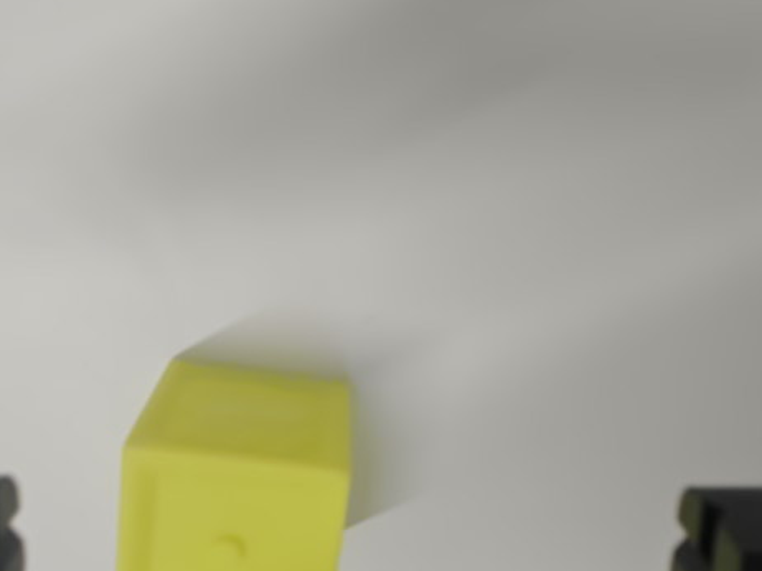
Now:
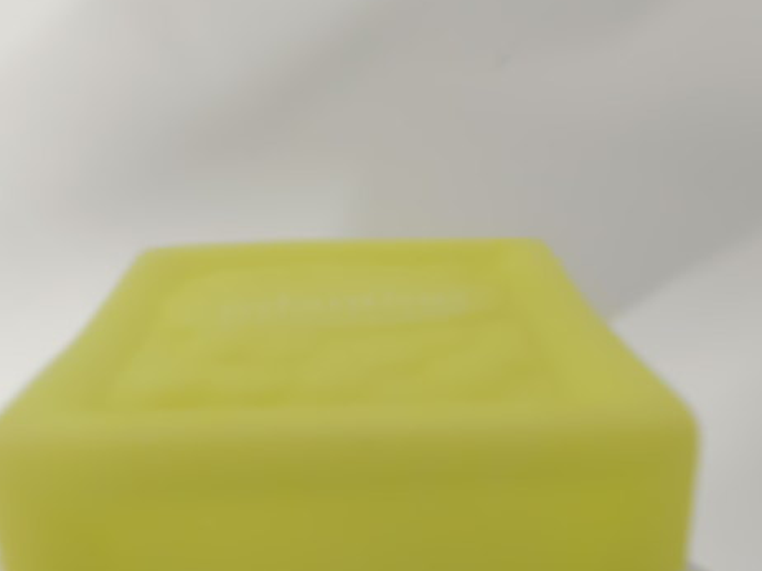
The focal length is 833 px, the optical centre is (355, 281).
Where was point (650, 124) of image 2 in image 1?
[459, 372]
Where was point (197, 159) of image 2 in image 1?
[159, 347]
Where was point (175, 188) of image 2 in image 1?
[141, 364]
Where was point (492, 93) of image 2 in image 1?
[360, 337]
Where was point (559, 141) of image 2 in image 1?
[400, 373]
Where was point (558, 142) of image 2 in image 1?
[399, 374]
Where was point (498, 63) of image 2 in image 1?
[366, 320]
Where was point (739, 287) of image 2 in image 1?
[506, 481]
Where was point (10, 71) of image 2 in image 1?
[44, 276]
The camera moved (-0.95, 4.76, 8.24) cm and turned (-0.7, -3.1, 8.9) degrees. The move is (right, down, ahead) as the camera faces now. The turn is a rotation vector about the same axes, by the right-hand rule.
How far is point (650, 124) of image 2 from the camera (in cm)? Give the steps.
Match in image 1: (459, 372)
Lens distortion: small
With the camera's turn undone = (459, 372) rotated by (0.7, 3.1, -8.9) degrees = (517, 342)
Parallax in y = 342 - 124 = 218 px
Pixels from centre = 342 - 281 = 61 px
Depth = (focal length * move down - pixels from centre * move ahead) / parallax = (833 * 4.76 - 61 * 8.24) / 218 = (3965.08 - 502.64) / 218 = 3462.44 / 218 = 15.9 cm
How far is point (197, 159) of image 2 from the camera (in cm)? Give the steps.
Match in image 1: (159, 347)
Lens distortion: small
With the camera's turn undone = (159, 347) rotated by (0.7, 3.1, -8.9) degrees = (218, 362)
Parallax in y = 362 - 159 = 203 px
Pixels from centre = 362 - 281 = 81 px
Depth = (focal length * move down - pixels from centre * move ahead) / parallax = (833 * 4.76 - 81 * 8.24) / 203 = (3965.08 - 667.44) / 203 = 3297.64 / 203 = 16.2 cm
